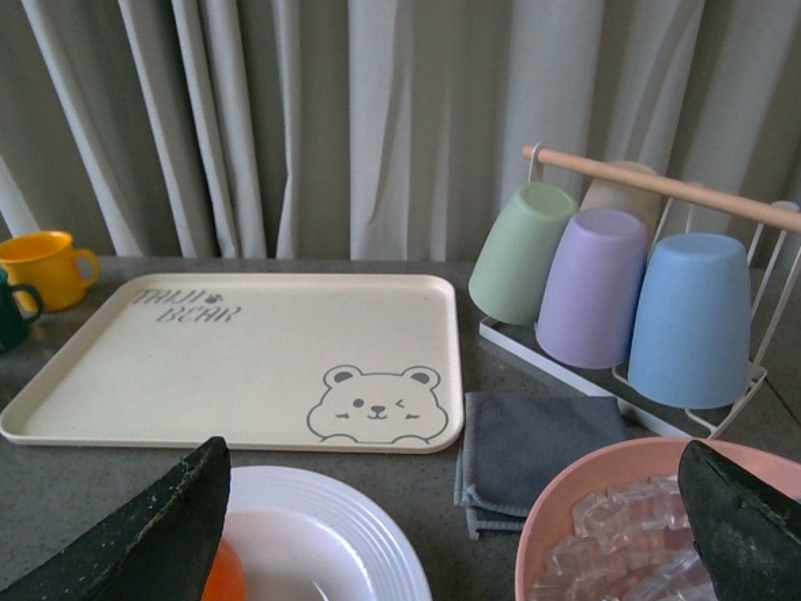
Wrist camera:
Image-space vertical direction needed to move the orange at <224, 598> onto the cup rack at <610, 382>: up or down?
Up
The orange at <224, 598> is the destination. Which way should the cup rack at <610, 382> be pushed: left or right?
Left
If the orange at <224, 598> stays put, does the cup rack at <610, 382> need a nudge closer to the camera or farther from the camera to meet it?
Closer
